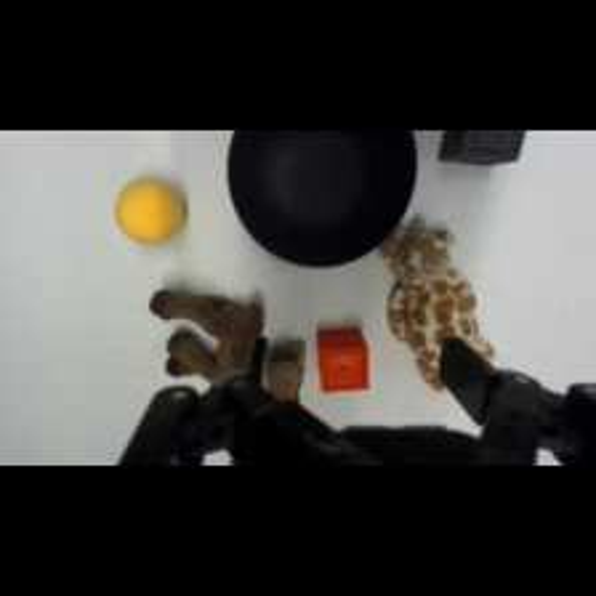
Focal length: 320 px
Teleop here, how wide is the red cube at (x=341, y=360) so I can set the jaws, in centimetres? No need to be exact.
6 cm.
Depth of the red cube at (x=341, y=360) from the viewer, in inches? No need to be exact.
15 in.
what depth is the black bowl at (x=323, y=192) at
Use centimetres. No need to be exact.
36 cm.
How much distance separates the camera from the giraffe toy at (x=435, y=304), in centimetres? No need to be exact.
35 cm.
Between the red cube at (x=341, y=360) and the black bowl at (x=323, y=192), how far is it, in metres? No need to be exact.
0.19 m.
